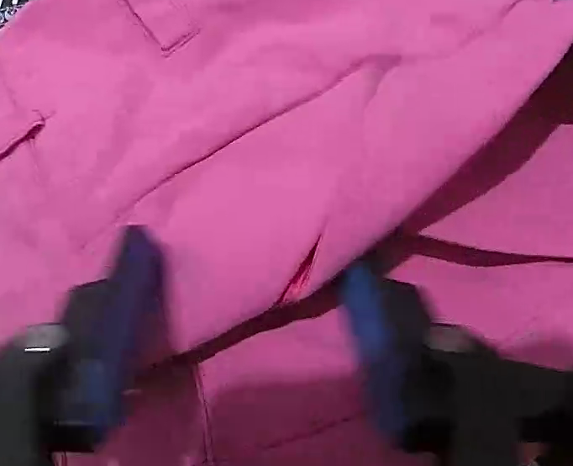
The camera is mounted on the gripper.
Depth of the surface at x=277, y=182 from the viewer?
130 millimetres
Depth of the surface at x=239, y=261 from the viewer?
120 millimetres
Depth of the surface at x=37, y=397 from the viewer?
68 millimetres
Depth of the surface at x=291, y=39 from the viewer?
156 millimetres
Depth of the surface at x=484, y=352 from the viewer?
80 millimetres
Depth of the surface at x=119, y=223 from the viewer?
135 millimetres
